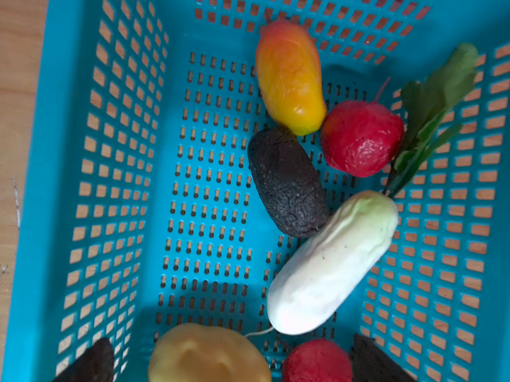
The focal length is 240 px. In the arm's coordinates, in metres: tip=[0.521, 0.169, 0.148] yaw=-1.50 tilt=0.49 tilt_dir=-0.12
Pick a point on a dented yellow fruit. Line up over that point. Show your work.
Dented yellow fruit: at (209, 375)
Where the gripper would land: (215, 271)
Error right in the image ≈ -0.007 m
Error up in the image ≈ -0.056 m
Image right, in the arm's axes = (cos(yaw), sin(yaw)) = (cos(-1.50), sin(-1.50)) = (0.071, -0.997)
Image up, in the arm's axes = (-sin(yaw), cos(yaw)) = (0.997, 0.071)
Move = error right × image right + error up × image up = -0.007 × (0.071, -0.997) + (-0.056) × (0.997, 0.071) = (-0.056, 0.003) m
Goal = tip + move = (0.521, 0.169) + (-0.056, 0.003) = (0.465, 0.172) m
Distance to move = √((-0.056)² + 0.003²) = 0.056 m
Lined up to begin with (within 0.02 m)? 0.056 ≥ 0.02, so no
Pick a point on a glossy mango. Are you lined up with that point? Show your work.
Glossy mango: at (288, 75)
Where the gripper would land: (215, 271)
Error right in the image ≈ 0.050 m
Error up in the image ≈ 0.141 m
Image right, in the arm's axes = (cos(yaw), sin(yaw)) = (cos(-1.50), sin(-1.50)) = (0.071, -0.997)
Image up, in the arm's axes = (-sin(yaw), cos(yaw)) = (0.997, 0.071)
Move = error right × image right + error up × image up = 0.050 × (0.071, -0.997) + 0.141 × (0.997, 0.071) = (0.144, -0.040) m
Goal = tip + move = (0.521, 0.169) + (0.144, -0.040) = (0.665, 0.129) m
Distance to move = √(0.144² + (-0.040)²) = 0.149 m
Lined up (within 0.02 m)? 0.149 ≥ 0.02, so no
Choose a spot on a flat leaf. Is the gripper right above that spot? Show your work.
Flat leaf: at (435, 101)
Where the gripper would land: (215, 271)
Error right in the image ≈ 0.146 m
Error up in the image ≈ 0.118 m
Image right, in the arm's axes = (cos(yaw), sin(yaw)) = (cos(-1.50), sin(-1.50)) = (0.071, -0.997)
Image up, in the arm's axes = (-sin(yaw), cos(yaw)) = (0.997, 0.071)
Move = error right × image right + error up × image up = 0.146 × (0.071, -0.997) + 0.118 × (0.997, 0.071) = (0.128, -0.137) m
Goal = tip + move = (0.521, 0.169) + (0.128, -0.137) = (0.649, 0.032) m
Distance to move = √(0.128² + (-0.137)²) = 0.187 m
Lined up (within 0.02 m)? 0.187 ≥ 0.02, so no
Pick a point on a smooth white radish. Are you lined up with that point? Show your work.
Smooth white radish: at (330, 263)
Where the gripper would land: (215, 271)
Error right in the image ≈ 0.083 m
Error up in the image ≈ 0.013 m
Image right, in the arm's axes = (cos(yaw), sin(yaw)) = (cos(-1.50), sin(-1.50)) = (0.071, -0.997)
Image up, in the arm's axes = (-sin(yaw), cos(yaw)) = (0.997, 0.071)
Move = error right × image right + error up × image up = 0.083 × (0.071, -0.997) + 0.013 × (0.997, 0.071) = (0.019, -0.082) m
Goal = tip + move = (0.521, 0.169) + (0.019, -0.082) = (0.540, 0.087) m
Distance to move = √(0.019² + (-0.082)²) = 0.084 m
Lined up (within 0.02 m)? 0.084 ≥ 0.02, so no
